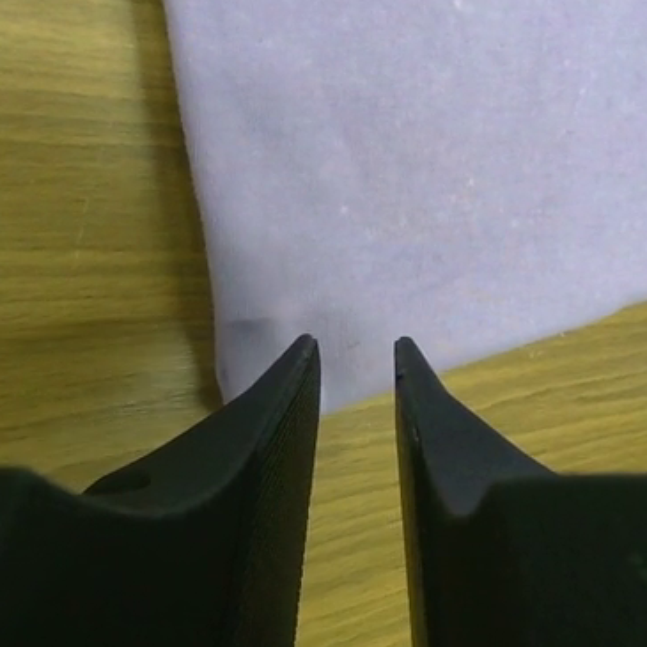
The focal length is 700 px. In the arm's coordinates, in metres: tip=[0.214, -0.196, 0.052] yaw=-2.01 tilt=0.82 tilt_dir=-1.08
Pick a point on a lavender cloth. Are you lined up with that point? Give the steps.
Lavender cloth: pixel (502, 77)
Going straight down, the gripper lands at: (291, 317)
Gap right in the image: about 0.067 m
Gap up in the image: about 0.058 m
Image right, in the arm's axes = (cos(yaw), sin(yaw)) = (cos(-2.01), sin(-2.01)) = (-0.425, -0.905)
Image up, in the arm's axes = (-sin(yaw), cos(yaw)) = (0.905, -0.425)
Move = gap right * image right + gap up * image up = 0.067 * (-0.425, -0.905) + 0.058 * (0.905, -0.425) = (0.024, -0.085) m
New position = tip + move = (0.214, -0.196) + (0.024, -0.085) = (0.238, -0.281) m
Distance to move = sqrt(0.024^2 + (-0.085)^2) = 0.088 m
Lined up (within 0.02 m)? 0.088 >= 0.02, so no
